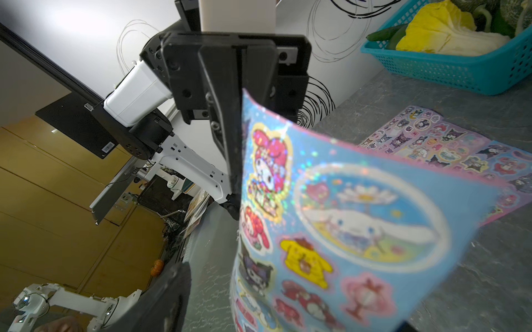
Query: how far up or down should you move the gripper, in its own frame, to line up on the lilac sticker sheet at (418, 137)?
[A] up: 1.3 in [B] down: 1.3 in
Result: [B]
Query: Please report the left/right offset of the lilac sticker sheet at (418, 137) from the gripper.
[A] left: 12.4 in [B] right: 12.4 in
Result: [B]
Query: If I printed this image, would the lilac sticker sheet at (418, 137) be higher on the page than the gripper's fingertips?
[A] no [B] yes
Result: [B]
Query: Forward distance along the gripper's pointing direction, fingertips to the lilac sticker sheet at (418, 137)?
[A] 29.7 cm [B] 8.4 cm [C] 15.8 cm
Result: [A]
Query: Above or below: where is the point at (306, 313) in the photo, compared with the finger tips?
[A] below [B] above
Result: [A]
